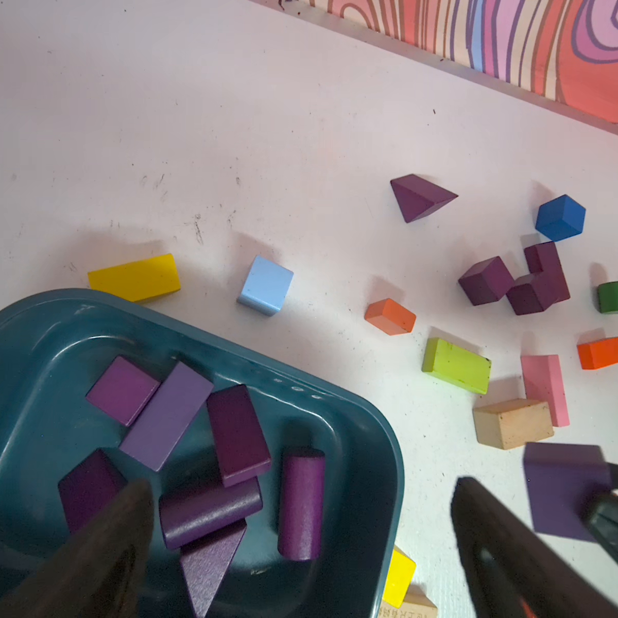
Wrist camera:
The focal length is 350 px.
Query: How far do the fingertips need to slide left or right to match up with the storage bin at (389, 459) in inches?
Result: right by 2.2 inches
Query: How far do the fingertips need to slide left or right to match up with the prism at (419, 194) in inches?
Result: right by 4.1 inches
Query: How far do the fingertips need to slide left or right to match up with the purple brick at (564, 490) in inches?
Result: right by 4.4 inches
